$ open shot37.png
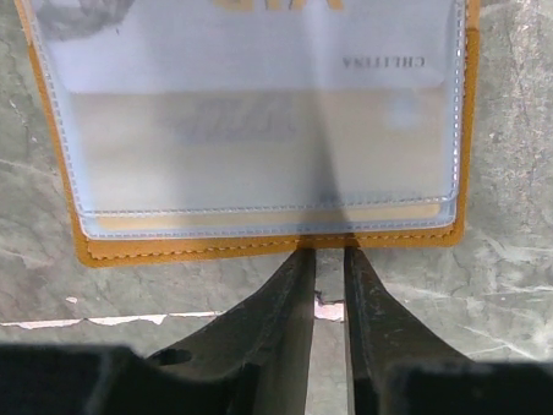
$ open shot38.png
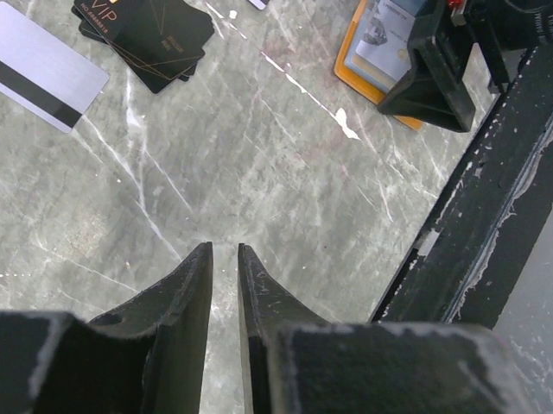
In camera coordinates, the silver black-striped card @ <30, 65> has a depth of 244 mm.
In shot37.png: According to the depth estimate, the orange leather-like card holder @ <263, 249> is 147 mm from the camera.
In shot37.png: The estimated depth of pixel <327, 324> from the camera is 164 mm.
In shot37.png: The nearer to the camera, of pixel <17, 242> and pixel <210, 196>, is pixel <210, 196>.
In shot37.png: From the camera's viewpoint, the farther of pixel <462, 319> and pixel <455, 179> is pixel <462, 319>.
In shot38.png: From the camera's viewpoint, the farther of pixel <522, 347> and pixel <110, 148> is pixel <522, 347>.
